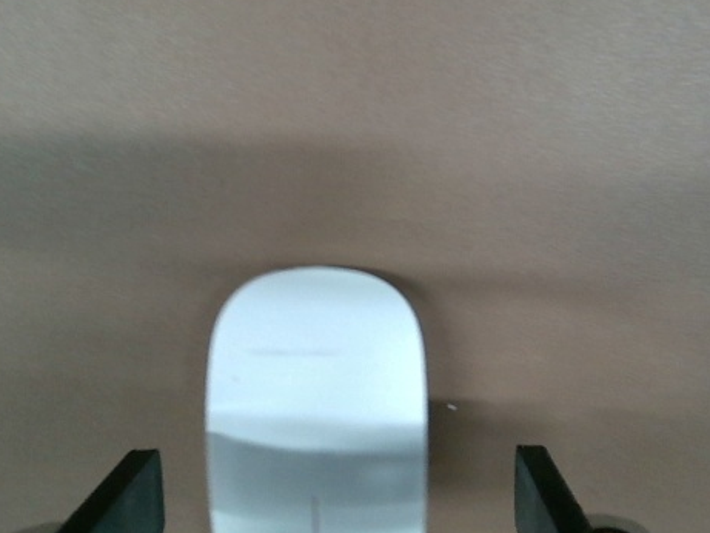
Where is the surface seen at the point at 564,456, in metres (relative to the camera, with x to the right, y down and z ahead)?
(0.063, 0.057, 0.179)

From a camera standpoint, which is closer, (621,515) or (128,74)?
(128,74)

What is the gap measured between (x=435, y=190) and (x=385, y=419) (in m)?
0.063

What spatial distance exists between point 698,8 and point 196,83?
0.441 ft

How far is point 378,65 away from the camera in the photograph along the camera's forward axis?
15.6cm

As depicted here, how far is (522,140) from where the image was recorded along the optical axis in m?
0.158

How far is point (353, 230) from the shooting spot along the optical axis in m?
0.167

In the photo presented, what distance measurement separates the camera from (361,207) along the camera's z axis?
16.5 centimetres

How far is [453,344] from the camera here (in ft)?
0.567

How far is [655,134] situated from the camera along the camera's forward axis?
0.156 meters

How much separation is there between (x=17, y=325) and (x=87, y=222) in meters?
0.038

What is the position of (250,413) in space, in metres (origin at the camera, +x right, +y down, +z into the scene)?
(-0.028, 0.039, 0.163)

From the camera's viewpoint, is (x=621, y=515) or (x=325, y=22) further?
(x=621, y=515)

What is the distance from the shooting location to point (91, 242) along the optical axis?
6.74 inches

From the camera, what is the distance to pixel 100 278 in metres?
0.174

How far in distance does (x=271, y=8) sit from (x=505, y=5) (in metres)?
0.061

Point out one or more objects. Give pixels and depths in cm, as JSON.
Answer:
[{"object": "mouse", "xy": [319, 429], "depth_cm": 16.3}]
